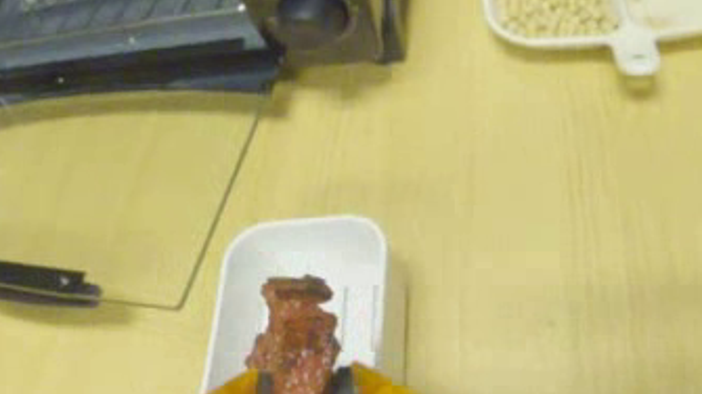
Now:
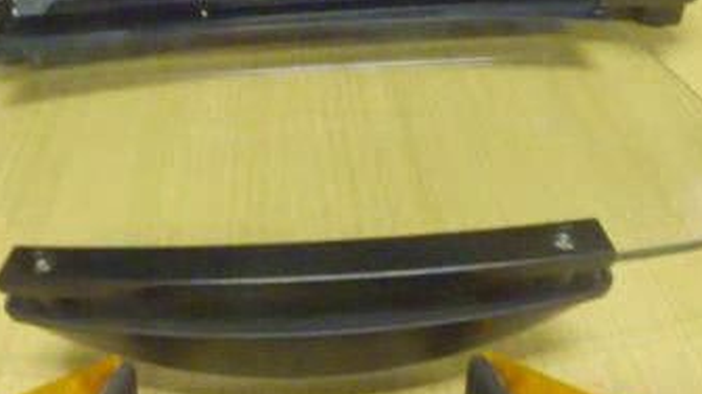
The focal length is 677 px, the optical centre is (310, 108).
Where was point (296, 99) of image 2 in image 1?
[104, 139]
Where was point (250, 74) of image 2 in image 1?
[93, 117]
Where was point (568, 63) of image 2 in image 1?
[274, 112]
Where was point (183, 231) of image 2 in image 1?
[26, 226]
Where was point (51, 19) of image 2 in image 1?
out of view
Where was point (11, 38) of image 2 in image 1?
out of view
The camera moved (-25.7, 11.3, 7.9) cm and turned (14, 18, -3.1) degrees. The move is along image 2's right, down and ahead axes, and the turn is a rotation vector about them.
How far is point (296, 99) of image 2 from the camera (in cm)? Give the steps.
In image 1: (104, 139)
Lens distortion: too large to triangulate
Estimated depth ≈ 27.0 cm
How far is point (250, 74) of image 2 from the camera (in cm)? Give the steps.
In image 1: (93, 117)
Lens distortion: too large to triangulate
Estimated depth ≈ 28.9 cm
